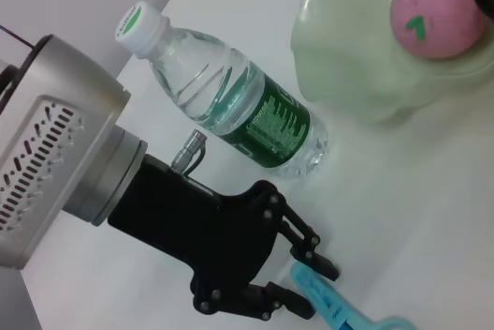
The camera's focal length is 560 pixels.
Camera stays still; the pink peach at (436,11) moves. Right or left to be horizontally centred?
left
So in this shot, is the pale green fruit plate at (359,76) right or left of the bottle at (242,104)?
right
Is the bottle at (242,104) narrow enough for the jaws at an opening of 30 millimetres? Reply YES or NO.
NO
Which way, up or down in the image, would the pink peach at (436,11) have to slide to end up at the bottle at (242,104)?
down
